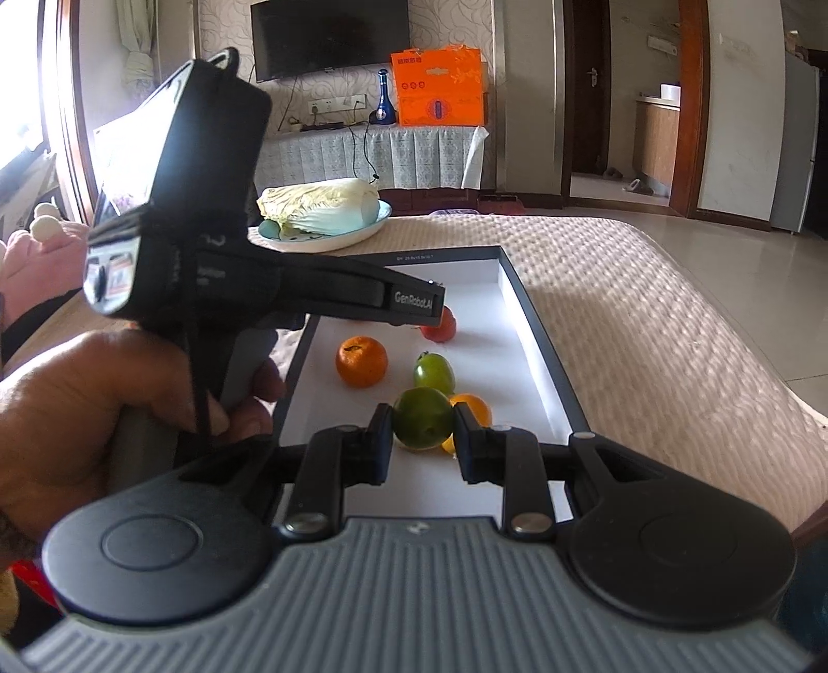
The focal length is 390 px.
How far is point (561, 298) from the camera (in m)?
0.383
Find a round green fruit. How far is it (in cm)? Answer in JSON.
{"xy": [422, 418], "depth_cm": 12.2}
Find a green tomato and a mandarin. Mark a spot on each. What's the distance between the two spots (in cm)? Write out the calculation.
Green tomato: pixel (433, 373), depth ≈ 25.6 cm
Mandarin: pixel (360, 361), depth ≈ 26.5 cm
Difference in the image plane ≈ 5.1 cm
Depth difference = 26.5 - 25.6 = 0.9 cm
Total distance = sqrt(difference in the image plane^2 + depth difference^2) = sqrt(5.1^2 + 0.9^2) = 5.2 cm
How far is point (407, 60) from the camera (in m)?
1.446
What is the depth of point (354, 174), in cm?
171.3
